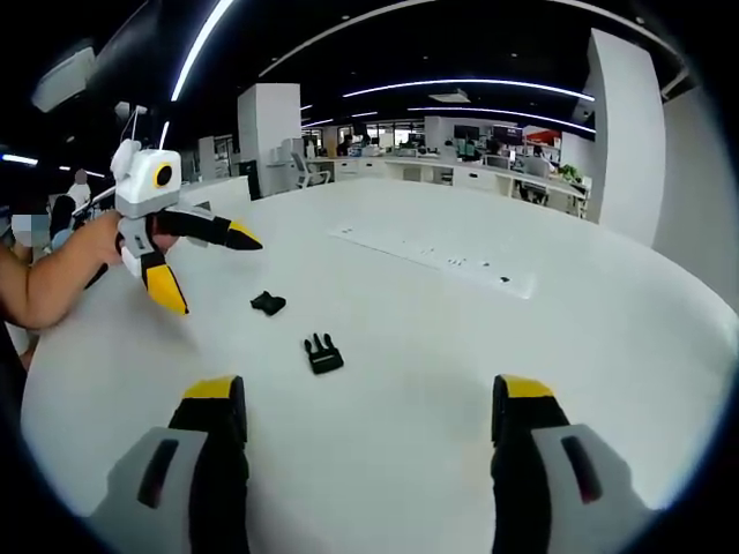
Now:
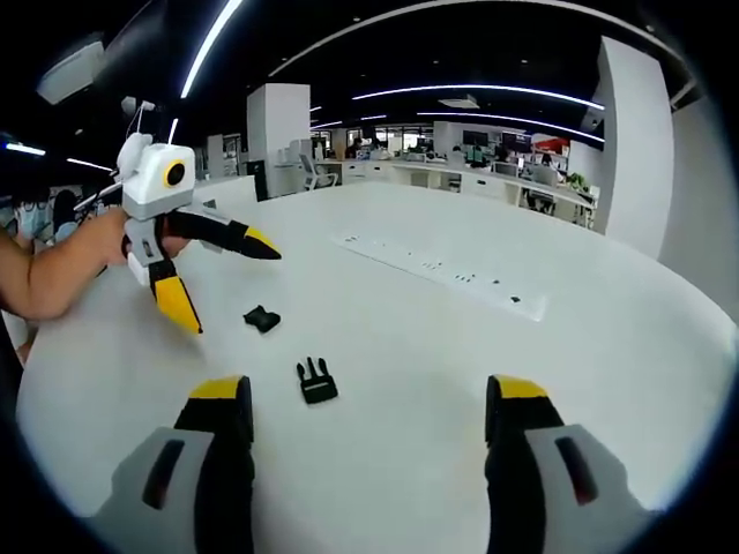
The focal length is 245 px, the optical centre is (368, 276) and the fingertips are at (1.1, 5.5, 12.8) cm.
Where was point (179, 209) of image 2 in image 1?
[167, 208]
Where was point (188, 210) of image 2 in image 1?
[176, 209]
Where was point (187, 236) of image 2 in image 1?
[175, 233]
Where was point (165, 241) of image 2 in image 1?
[155, 238]
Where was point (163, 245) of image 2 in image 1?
[153, 240]
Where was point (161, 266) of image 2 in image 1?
[151, 256]
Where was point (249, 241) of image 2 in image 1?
[235, 235]
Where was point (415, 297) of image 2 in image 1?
[410, 279]
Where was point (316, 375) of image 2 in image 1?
[323, 348]
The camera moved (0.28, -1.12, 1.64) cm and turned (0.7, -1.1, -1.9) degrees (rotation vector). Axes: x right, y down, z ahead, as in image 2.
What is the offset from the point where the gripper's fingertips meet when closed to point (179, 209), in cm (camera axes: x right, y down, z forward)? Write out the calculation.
Match in image 1: (167, 208)
Lens distortion: too large to triangulate
Estimated depth ≈ 18.6 cm
Right of the camera ≈ -19.1 cm
Down from the camera ≈ -6.8 cm
From the fingertips = (right, down, depth) - fingertips = (-19.1, -6.8, 18.6) - (1.1, 5.5, 12.8) = (-20.2, -12.3, 5.8) cm
Would closing now pinch that exact spot? no
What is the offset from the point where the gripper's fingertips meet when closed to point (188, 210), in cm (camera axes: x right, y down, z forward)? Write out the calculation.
Match in image 1: (176, 209)
Lens distortion: too large to triangulate
Estimated depth ≈ 19.4 cm
Right of the camera ≈ -18.4 cm
Down from the camera ≈ -6.7 cm
From the fingertips = (right, down, depth) - fingertips = (-18.4, -6.7, 19.4) - (1.1, 5.5, 12.8) = (-19.5, -12.2, 6.6) cm
Would closing now pinch that exact spot? no
